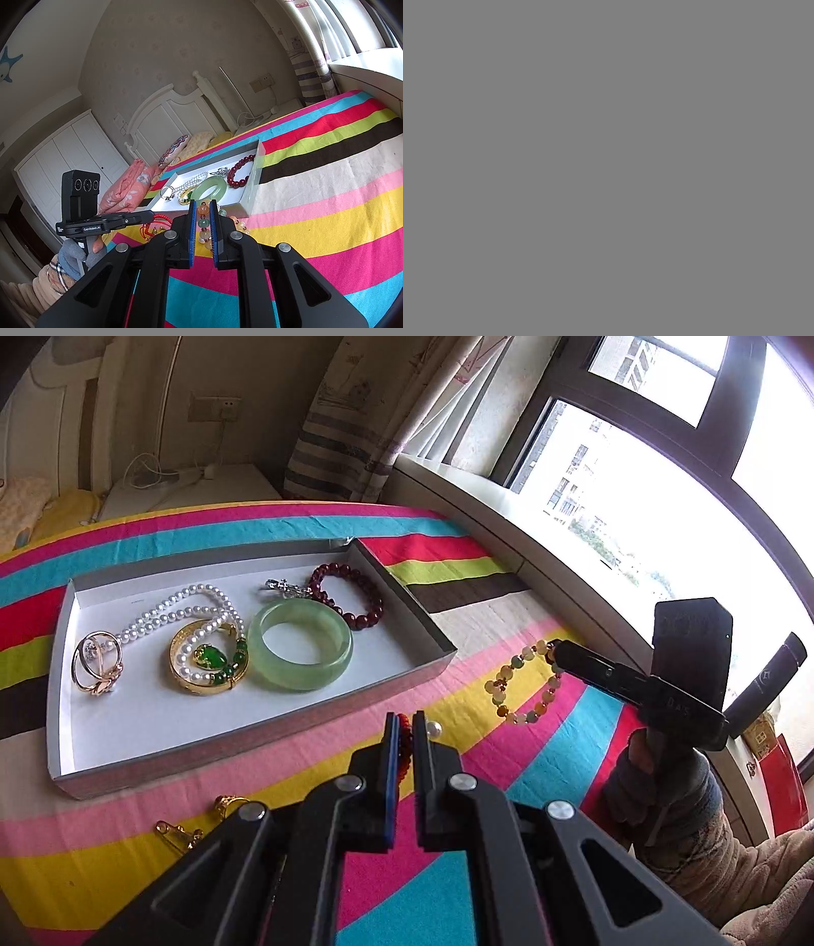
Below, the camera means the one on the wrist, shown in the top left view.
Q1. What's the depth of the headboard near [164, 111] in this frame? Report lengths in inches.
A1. I'd estimate 55.5 inches.

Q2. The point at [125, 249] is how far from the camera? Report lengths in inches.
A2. 2.5 inches.

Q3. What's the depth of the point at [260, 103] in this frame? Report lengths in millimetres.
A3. Roughly 1033 millimetres.

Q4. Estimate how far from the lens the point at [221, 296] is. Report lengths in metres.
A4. It's roughly 0.121 metres from the lens.

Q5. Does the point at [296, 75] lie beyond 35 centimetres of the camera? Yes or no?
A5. yes

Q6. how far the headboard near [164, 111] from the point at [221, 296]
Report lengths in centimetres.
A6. 150.9 centimetres or so.

